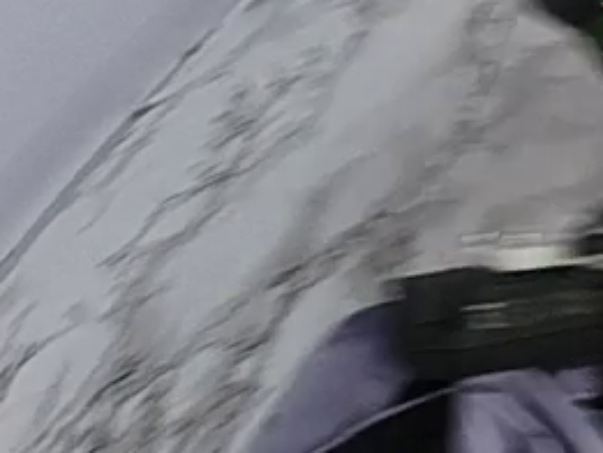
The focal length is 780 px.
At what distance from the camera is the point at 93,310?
42.4 centimetres

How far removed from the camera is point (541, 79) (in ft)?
1.328

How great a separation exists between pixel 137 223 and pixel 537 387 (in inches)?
12.15

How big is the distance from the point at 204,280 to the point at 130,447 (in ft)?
0.313

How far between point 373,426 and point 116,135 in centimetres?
33.7

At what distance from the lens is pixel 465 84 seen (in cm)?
42.5

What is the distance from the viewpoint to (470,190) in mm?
373

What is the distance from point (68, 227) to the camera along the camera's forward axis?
48.4 cm

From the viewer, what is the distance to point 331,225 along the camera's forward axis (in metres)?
0.394

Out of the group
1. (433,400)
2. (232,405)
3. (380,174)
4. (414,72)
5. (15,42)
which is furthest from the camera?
(15,42)

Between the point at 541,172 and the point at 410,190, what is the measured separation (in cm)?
6.7

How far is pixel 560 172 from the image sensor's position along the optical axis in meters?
0.357

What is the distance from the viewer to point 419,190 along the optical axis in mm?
386

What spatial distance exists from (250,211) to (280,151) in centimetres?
4.5

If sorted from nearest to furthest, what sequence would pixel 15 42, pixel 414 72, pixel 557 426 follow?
1. pixel 557 426
2. pixel 414 72
3. pixel 15 42

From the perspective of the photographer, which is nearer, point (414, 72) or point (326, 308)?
point (326, 308)

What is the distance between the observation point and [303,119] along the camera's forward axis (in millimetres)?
460

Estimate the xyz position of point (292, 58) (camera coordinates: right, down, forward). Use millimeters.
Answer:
(-8, -109, 507)

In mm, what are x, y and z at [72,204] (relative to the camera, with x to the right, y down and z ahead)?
(-150, -13, 496)

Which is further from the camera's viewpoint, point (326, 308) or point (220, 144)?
point (220, 144)

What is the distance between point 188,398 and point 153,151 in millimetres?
191

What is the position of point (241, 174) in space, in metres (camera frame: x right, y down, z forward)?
(-0.035, -0.029, 0.449)

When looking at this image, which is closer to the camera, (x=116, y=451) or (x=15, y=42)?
(x=116, y=451)
